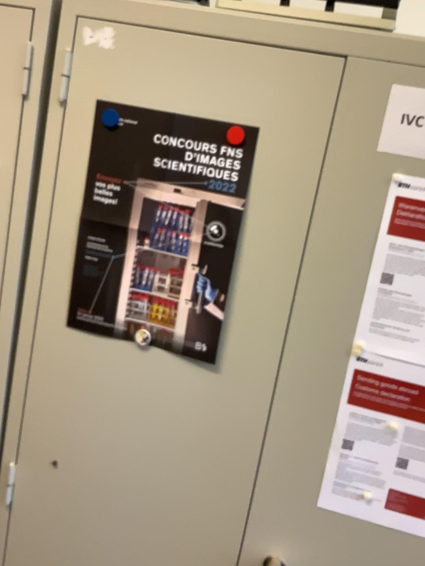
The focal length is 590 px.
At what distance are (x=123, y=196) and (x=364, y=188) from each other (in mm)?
418

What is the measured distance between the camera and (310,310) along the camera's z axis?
1.00 metres

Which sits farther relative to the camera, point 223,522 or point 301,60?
point 223,522

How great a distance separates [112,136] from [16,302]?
0.37 meters

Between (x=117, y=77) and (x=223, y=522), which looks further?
(x=223, y=522)

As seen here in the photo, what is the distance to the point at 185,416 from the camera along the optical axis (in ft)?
3.58

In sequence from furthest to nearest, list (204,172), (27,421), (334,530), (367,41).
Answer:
1. (27,421)
2. (334,530)
3. (204,172)
4. (367,41)

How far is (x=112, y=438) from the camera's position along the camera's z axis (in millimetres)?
1136

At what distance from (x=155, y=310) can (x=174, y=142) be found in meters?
0.30

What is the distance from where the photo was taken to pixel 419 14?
1.34 meters

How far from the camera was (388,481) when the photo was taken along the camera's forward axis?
40.0 inches

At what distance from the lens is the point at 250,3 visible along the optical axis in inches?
48.3

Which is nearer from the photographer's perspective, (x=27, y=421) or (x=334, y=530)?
(x=334, y=530)

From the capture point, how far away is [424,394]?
97 centimetres

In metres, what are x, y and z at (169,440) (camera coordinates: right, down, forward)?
(-0.08, 0.29, 1.11)

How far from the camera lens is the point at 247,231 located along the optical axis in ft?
3.28

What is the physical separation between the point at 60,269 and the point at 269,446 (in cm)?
50

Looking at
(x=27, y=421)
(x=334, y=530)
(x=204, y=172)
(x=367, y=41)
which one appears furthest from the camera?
(x=27, y=421)

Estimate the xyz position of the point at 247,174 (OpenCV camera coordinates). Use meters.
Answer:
(0.06, -0.18, 0.98)

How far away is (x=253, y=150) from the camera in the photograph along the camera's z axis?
38.1 inches

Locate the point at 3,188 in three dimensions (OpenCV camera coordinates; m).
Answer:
(-0.39, -0.18, 1.10)

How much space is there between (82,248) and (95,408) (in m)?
0.31

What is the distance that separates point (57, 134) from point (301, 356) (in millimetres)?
590
